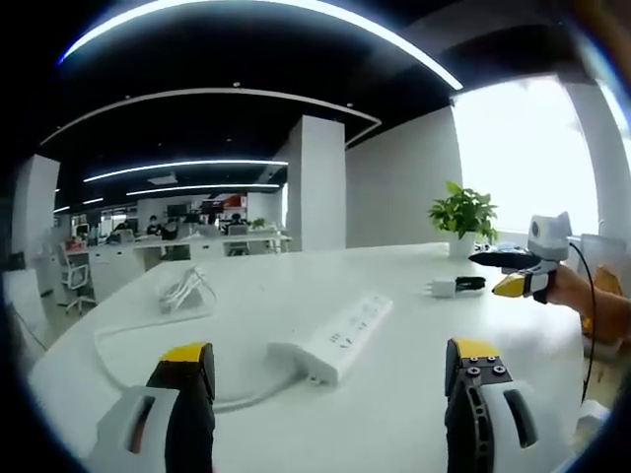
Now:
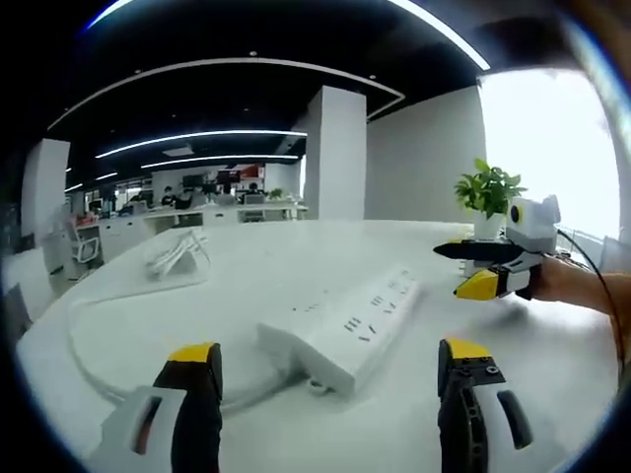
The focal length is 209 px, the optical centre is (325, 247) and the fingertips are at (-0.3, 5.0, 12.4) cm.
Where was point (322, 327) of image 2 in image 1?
[312, 341]
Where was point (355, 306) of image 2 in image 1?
[337, 325]
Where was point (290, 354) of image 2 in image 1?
[292, 360]
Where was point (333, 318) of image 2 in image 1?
[320, 334]
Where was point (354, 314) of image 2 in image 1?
[335, 331]
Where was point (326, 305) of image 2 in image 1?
[318, 325]
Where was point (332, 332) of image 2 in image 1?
[321, 343]
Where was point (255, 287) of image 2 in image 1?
[257, 316]
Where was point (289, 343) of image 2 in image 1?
[292, 352]
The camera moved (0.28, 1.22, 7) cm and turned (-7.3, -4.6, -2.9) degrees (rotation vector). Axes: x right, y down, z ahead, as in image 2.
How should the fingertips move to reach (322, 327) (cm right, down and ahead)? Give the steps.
Match in image 1: (312, 341)
Lens distortion: too large to triangulate
Estimated depth ≈ 14.1 cm
Right of the camera ≈ -0.2 cm
Down from the camera ≈ 5.7 cm
From the fingertips = (right, down, depth) - fingertips = (-0.2, 5.7, 14.1) - (-0.3, 5.0, 12.4) = (0.1, 0.7, 1.7) cm
Between the fingers? no
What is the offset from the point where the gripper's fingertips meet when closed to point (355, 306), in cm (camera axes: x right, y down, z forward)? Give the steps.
Match in image 1: (337, 325)
Lens distortion: small
Without the rotation = (337, 325) rotated by (7.3, 4.6, 2.9) degrees = (350, 297)
Parallax in y = 297 - 306 = -9 px, too small to triangulate
Estimated depth ≈ 17.2 cm
Right of the camera ≈ 2.6 cm
Down from the camera ≈ 5.0 cm
From the fingertips = (right, down, depth) - fingertips = (2.6, 5.0, 17.2) - (-0.3, 5.0, 12.4) = (2.9, 0.0, 4.8) cm
Between the fingers? no
